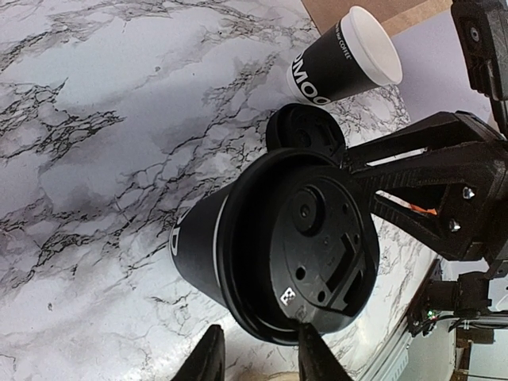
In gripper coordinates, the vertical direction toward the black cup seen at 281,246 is up.
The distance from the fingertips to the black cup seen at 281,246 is 3.6 centimetres.
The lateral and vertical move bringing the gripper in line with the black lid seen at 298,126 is 3.6 centimetres right and 4.4 centimetres up.
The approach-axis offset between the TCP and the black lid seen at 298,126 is 19.1 centimetres.
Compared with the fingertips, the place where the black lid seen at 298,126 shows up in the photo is higher.
